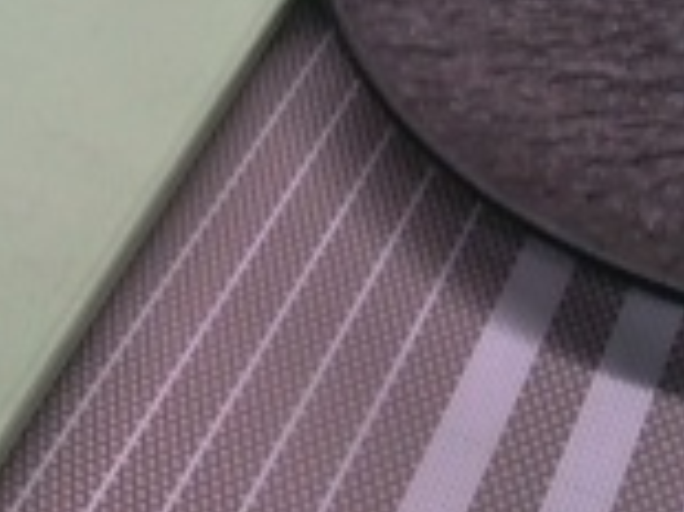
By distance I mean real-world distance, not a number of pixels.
How far is point 474,439 located from point 386,90?
They're about 7.1 cm apart.
How far is point 46,125 located from point 381,72?
They're about 8.0 cm apart.
How far is point 90,478 located from point 672,15?
They're about 16.3 cm apart.
